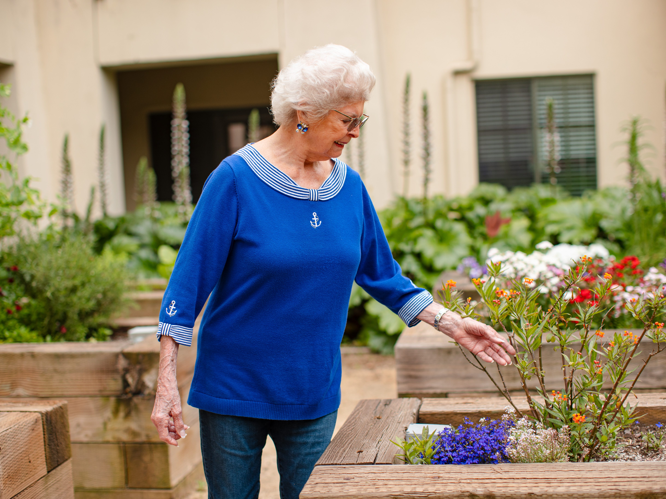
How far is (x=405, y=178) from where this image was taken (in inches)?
248

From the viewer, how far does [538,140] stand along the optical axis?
295 inches

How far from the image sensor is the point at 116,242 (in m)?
5.58

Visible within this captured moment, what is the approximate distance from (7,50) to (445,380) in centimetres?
559

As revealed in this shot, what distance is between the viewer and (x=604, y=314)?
196 centimetres

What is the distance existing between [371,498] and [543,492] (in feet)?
1.18

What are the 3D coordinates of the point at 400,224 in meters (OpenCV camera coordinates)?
(0.60, -0.22, 5.43)

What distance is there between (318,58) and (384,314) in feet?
11.6

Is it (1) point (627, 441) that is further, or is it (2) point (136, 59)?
(2) point (136, 59)

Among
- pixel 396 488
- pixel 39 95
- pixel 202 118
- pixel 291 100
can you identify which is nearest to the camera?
pixel 396 488

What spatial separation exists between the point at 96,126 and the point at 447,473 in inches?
263

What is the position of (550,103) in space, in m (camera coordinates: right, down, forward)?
(2.08, -1.40, 5.85)

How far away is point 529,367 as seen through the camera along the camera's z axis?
5.43 ft

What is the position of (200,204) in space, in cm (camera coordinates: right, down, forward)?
(-33, -11, 153)

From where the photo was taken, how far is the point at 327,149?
1.63 metres

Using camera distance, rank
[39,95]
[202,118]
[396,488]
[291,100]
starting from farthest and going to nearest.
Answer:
1. [202,118]
2. [39,95]
3. [291,100]
4. [396,488]

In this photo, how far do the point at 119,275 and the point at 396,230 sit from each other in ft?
8.62

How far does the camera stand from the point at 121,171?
290 inches

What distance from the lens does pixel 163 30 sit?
689 centimetres

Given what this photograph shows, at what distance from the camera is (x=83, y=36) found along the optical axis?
6938 mm

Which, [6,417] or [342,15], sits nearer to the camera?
[6,417]

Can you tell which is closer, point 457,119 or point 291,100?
point 291,100

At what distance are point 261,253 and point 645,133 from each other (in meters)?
7.01
